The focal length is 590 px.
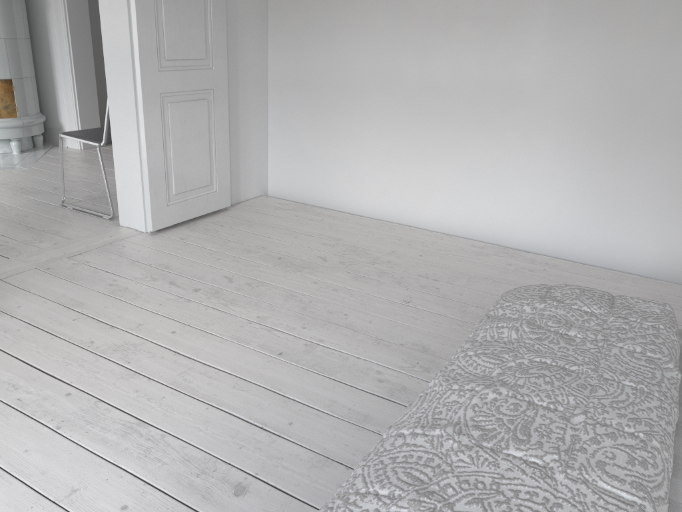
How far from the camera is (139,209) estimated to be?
132 inches

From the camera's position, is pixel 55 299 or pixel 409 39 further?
pixel 409 39

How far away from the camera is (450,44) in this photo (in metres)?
3.31

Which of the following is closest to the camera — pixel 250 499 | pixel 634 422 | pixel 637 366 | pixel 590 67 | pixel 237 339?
pixel 634 422

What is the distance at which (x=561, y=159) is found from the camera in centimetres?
317

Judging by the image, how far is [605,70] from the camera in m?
2.95

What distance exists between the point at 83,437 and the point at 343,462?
0.76 m

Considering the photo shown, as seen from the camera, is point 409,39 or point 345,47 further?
point 345,47

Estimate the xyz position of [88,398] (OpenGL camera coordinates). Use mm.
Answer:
(-807, -461, -1886)

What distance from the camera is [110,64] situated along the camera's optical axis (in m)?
3.13

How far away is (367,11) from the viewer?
350cm

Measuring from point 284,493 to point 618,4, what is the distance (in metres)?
2.68

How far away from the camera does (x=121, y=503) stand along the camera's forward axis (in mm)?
1484

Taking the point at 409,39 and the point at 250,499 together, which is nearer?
the point at 250,499

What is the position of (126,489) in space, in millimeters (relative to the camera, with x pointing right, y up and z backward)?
(-555, -608, -1526)

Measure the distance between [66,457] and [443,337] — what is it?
140 centimetres

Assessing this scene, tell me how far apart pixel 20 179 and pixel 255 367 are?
3215 millimetres

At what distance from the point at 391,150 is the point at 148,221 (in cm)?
151

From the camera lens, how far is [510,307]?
4.33 feet

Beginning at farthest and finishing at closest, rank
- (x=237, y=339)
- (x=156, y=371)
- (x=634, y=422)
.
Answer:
(x=237, y=339)
(x=156, y=371)
(x=634, y=422)

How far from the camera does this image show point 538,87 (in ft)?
10.3

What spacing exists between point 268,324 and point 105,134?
1.80 metres

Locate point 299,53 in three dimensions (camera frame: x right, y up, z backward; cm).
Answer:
(-27, 130, -382)
